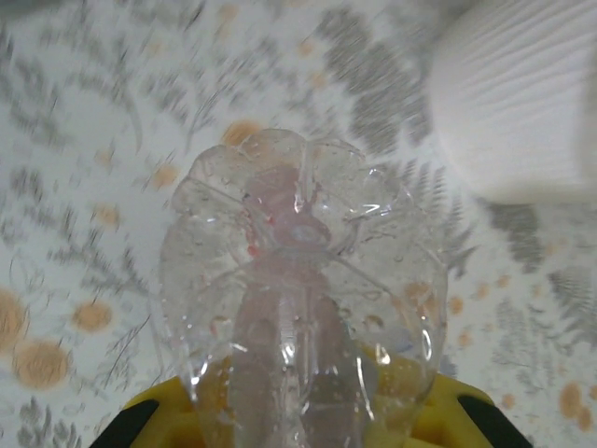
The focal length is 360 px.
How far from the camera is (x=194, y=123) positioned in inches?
10.73

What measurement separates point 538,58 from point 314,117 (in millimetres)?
173

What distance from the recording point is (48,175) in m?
0.232

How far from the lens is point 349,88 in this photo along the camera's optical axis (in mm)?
333

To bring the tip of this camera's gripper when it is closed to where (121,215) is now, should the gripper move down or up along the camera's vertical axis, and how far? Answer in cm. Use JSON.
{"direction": "up", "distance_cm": 4.1}

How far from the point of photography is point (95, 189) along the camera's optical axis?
243mm

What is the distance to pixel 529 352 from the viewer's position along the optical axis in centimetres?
42.6

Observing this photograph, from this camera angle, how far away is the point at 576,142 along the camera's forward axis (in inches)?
10.42

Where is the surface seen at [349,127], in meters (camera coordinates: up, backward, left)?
(0.089, -0.331, -0.043)

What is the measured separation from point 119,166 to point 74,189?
0.032 metres

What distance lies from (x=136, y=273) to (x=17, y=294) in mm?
68

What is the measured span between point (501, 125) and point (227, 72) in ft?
0.759

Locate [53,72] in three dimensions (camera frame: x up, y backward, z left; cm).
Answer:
(10.0, -23.5, 16.3)

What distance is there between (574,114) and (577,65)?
0.032 meters

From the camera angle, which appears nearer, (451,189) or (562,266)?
(451,189)

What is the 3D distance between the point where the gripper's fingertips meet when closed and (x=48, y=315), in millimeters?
213

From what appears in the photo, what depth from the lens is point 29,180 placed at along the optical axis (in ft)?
0.745

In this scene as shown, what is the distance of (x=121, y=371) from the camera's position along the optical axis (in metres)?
0.245

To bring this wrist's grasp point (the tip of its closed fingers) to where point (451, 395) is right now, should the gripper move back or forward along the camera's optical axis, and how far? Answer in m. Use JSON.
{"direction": "back", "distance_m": 0.030}

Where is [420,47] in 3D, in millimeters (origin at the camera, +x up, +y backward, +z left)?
(183, -373, -123)

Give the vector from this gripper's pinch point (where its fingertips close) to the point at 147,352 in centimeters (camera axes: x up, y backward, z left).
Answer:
(-5.5, -15.8, 10.9)

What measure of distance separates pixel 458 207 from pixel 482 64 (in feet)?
0.469

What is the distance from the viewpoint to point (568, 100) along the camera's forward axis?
25.2 cm

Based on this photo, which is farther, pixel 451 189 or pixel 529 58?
pixel 451 189

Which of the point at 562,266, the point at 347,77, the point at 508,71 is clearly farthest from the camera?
the point at 562,266

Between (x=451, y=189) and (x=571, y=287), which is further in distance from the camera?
(x=571, y=287)

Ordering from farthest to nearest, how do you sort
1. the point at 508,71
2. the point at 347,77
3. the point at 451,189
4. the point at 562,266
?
the point at 562,266 → the point at 451,189 → the point at 347,77 → the point at 508,71
